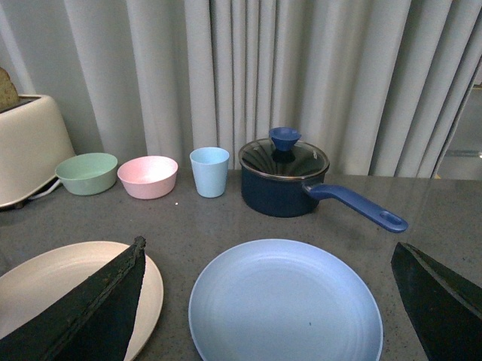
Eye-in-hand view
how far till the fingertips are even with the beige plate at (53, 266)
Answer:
0.225 m more.
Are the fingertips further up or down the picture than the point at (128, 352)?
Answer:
The fingertips are further up in the picture.
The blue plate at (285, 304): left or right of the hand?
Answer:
I'd say right.
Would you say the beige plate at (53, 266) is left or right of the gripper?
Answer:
Left, as far as I can tell.
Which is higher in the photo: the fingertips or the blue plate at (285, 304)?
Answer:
The fingertips are higher in the photo.
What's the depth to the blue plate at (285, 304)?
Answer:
0.382 m, roughly.
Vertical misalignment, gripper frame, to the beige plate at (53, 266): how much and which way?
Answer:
Around 0.239 m down, I think.
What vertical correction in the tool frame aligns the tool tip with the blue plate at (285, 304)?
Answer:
It's 0.255 m down.
